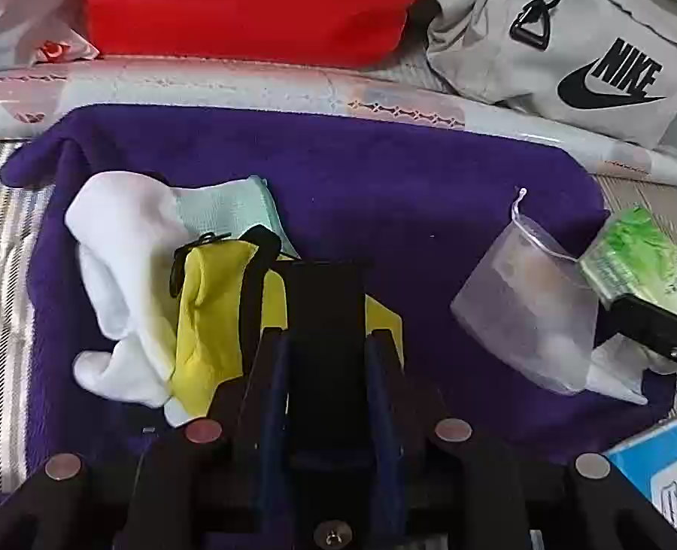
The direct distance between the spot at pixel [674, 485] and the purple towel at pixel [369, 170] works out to 25.4 centimeters.
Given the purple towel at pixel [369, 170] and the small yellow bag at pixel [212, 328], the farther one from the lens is the purple towel.
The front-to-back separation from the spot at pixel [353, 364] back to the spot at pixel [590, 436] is 9.5 centimeters.
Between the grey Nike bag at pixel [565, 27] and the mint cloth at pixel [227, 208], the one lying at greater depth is the grey Nike bag.
